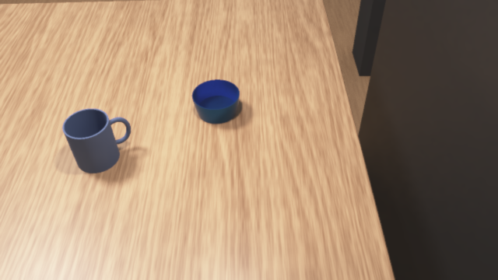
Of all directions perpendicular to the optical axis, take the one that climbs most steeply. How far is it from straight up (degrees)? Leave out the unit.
45

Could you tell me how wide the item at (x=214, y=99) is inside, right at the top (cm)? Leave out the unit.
10.1

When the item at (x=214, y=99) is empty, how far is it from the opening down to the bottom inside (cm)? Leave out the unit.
4.1

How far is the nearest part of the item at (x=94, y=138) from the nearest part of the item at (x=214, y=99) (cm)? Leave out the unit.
14.6

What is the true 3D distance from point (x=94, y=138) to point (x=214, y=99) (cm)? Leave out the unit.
30.5

